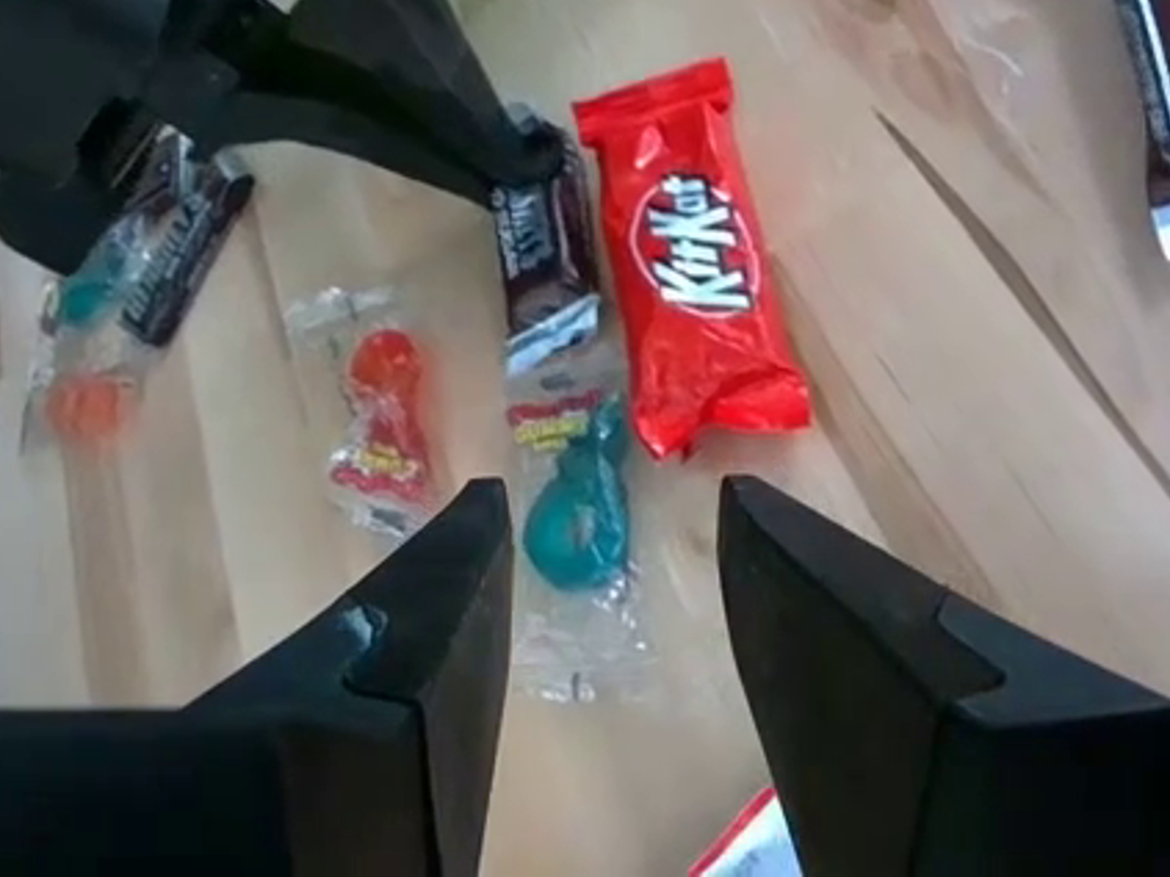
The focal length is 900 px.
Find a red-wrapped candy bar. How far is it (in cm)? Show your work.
Location: (712, 366)
Endpoints: (616, 274), (762, 243)
Span in the image = √((762 − 616)² + (274 − 243)²) = 149 px
Physical span ≈ 3.2 cm
Depth = focal length × physical span ÷ span in the image = 900 × 3.2 ÷ 149 = 19.3 cm
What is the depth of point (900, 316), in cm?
17.8
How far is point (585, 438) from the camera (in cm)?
20.7
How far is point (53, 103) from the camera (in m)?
0.155
